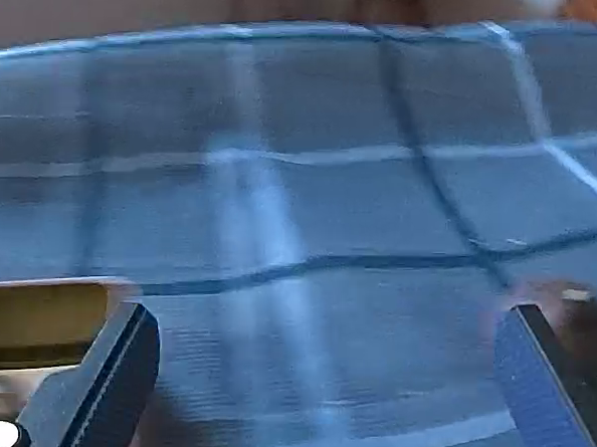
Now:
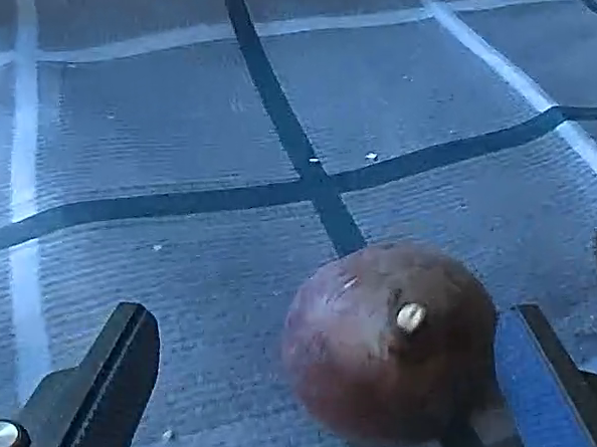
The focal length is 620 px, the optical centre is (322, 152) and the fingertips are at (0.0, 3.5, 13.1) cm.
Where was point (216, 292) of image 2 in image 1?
[429, 316]
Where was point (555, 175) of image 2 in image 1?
out of view
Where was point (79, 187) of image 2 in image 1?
[317, 246]
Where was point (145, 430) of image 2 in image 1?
[385, 391]
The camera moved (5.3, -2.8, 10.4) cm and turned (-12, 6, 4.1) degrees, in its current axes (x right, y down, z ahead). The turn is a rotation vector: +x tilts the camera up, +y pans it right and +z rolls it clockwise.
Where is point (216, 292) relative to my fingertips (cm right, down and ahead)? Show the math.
Match in image 1: (429, 316)
Lens distortion: small
Without the rotation = (429, 316) rotated by (12, -6, -4.1) degrees = (367, 176)
Disparity in x = 367 - 216 = 151 px
Pixels from centre = 367 - 322 = 45 px
Depth = (focal length × move right - pixels from centre × move ahead) / disparity = (620 × 5.3 - 45 × 10.4) / 151 = (3286 - 468) / 151 = 2818 / 151 = 18.7 cm
Right of the camera ≈ -3.3 cm
Down from the camera ≈ 4.4 cm
Offset = (right, down, depth) - fingertips = (-3.3, 4.4, 18.7) - (0.0, 3.5, 13.1) = (-3.3, 0.9, 5.6) cm
Would the fingertips close on that exact spot? no
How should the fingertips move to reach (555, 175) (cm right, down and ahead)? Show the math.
Match in image 1: out of view, so can't triangulate
Estimated depth ≈ 22.0 cm
Right of the camera ≈ 8.7 cm
Down from the camera ≈ 0.9 cm
Offset = (right, down, depth) - fingertips = (8.7, 0.9, 22.0) - (0.0, 3.5, 13.1) = (8.7, -2.6, 8.9) cm
Would the fingertips close on that exact spot? no
